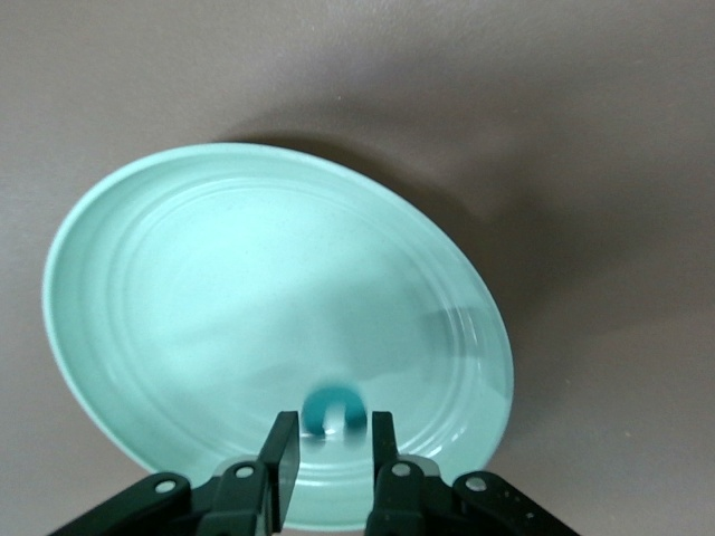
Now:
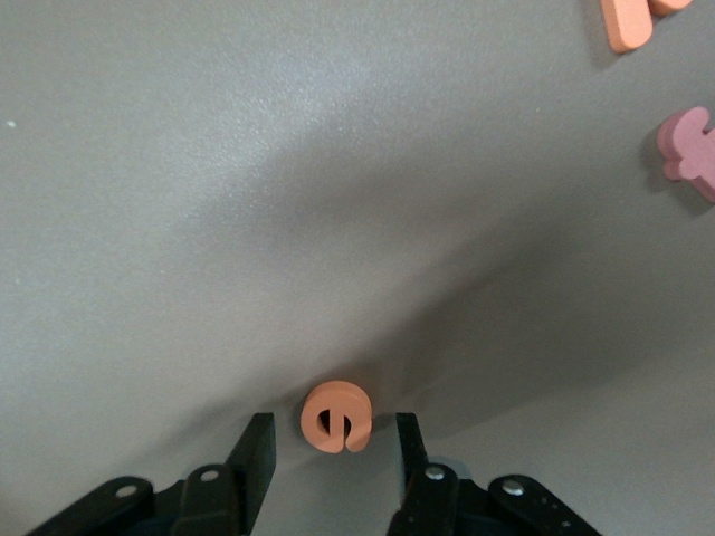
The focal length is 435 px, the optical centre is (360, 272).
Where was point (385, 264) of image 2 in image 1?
out of view
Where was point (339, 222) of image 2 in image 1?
out of view
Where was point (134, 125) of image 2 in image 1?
out of view
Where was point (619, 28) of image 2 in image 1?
out of view
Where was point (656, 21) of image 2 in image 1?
out of view
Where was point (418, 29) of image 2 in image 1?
out of view
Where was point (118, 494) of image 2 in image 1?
on the gripper
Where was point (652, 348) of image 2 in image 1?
out of view
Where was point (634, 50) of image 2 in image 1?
out of view
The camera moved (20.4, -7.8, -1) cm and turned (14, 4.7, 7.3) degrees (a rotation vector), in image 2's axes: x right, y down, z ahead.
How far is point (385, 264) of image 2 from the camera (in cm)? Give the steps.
In image 1: out of view, so can't triangulate
Estimated depth ≈ 14.6 cm
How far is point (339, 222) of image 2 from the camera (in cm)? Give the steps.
In image 1: out of view, so can't triangulate
Estimated depth ≈ 14.3 cm
